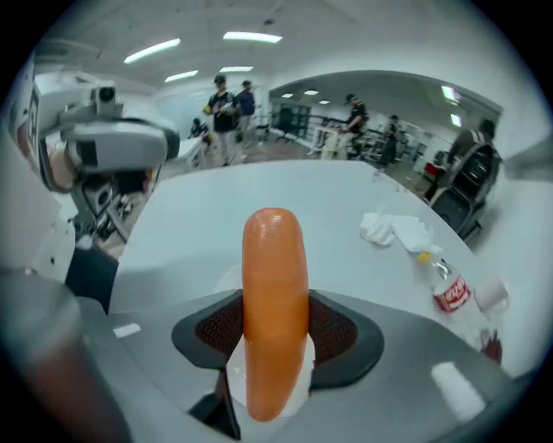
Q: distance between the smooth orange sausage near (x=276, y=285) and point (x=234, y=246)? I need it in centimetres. 14.0 cm.
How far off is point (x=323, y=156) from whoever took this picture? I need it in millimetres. 2317 mm.
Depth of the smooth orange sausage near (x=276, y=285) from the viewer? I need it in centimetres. 7.8 cm.
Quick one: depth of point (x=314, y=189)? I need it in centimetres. 34.3 cm.
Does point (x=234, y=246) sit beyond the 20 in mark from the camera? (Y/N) N.
